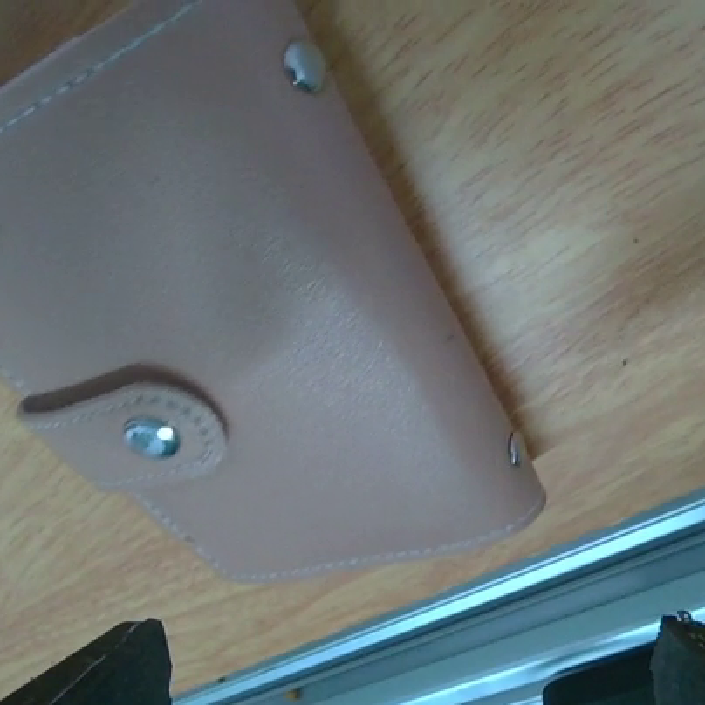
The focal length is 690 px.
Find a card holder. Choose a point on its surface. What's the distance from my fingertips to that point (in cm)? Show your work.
Where the fingertips would meet: pixel (411, 657), depth ≈ 9.5 cm
Card holder: pixel (161, 234), depth ≈ 9.9 cm
Forward = object depth - fingertip depth = 9.9 - 9.5 = 0.4 cm
Right of the fingertips ≈ -3.6 cm
Down from the fingertips ≈ -6.0 cm
Straight-line distance = √(forward² + right² + down²) = √(0.4² + (-3.6)² + (-6.0)²) = 7.0 cm
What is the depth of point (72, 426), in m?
0.122
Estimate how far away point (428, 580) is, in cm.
17.2
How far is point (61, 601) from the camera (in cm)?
19.4
